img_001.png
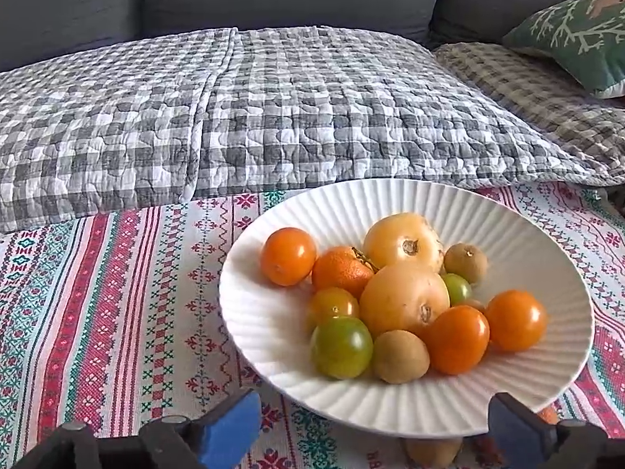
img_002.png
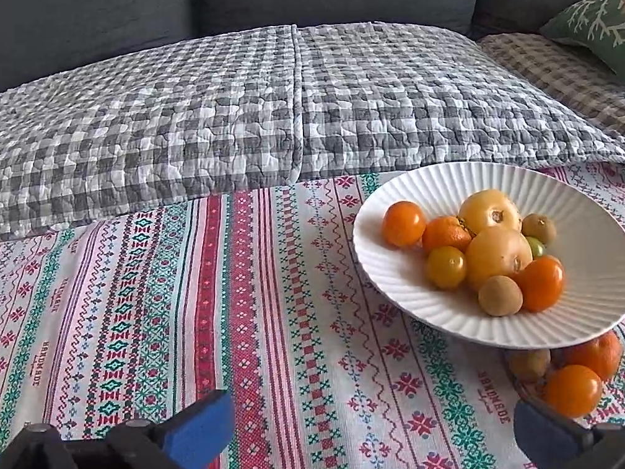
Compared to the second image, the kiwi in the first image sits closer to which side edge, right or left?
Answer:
left
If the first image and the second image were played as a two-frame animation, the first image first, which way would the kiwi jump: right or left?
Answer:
right
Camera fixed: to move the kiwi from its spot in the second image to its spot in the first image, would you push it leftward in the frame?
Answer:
yes
